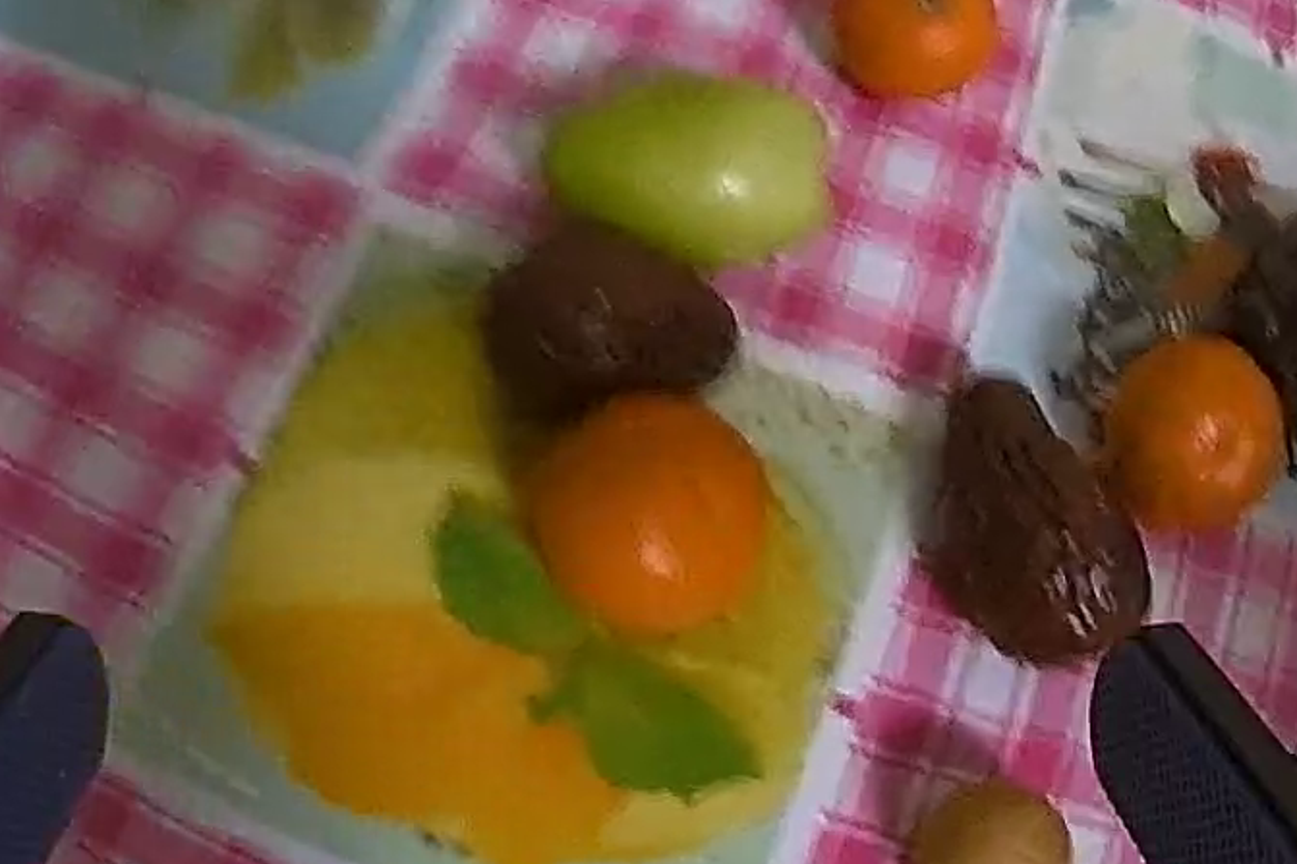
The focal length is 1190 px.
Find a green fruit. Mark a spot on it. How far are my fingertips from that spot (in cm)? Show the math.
Where the fingertips would meet: pixel (586, 583), depth ≈ 13.1 cm
Green fruit: pixel (702, 165), depth ≈ 20.7 cm
Forward = object depth − fingertip depth = 20.7 − 13.1 = 7.6 cm
Right of the fingertips ≈ 2.0 cm
Down from the fingertips ≈ -5.4 cm
Distance = √(forward² + right² + down²) = √(7.6² + 2.0² + (-5.4)²) = 9.5 cm
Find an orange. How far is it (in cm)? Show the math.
Position in the image: (648, 505)
Edge pixels: (570, 431), (739, 601)
Span in the image = √((739 − 570)² + (601 − 431)²) = 240 px
Physical span ≈ 3.8 cm
Distance from the camera = focal length × physical span ÷ span in the image = 1190 × 3.8 ÷ 240 = 18.8 cm
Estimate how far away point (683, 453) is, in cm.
18.3
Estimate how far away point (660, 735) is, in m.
0.191
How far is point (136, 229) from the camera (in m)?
0.232
